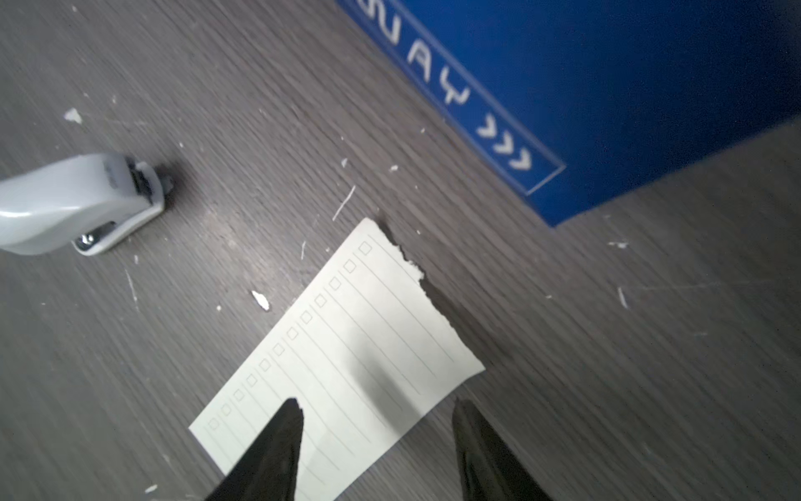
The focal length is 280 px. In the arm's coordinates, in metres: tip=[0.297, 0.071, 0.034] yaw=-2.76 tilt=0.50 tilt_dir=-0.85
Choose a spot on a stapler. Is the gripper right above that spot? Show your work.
Stapler: pixel (87, 199)
Going straight down, the gripper lands at: (397, 383)
Error right in the picture ≈ -0.117 m
Error up in the picture ≈ 0.070 m
Picture right, in the arm's axes = (cos(yaw), sin(yaw)) = (cos(-2.76), sin(-2.76)) = (-0.928, -0.372)
Picture up, in the arm's axes = (-sin(yaw), cos(yaw)) = (0.372, -0.928)
Move = error right × picture right + error up × picture up = -0.117 × (-0.928, -0.372) + 0.070 × (0.372, -0.928) = (0.135, -0.021) m
Goal = tip + move = (0.297, 0.071) + (0.135, -0.021) = (0.432, 0.050) m
Length of the move = √(0.135² + (-0.021)²) = 0.137 m
Lined up (within 0.02 m)? 0.137 ≥ 0.02, so no
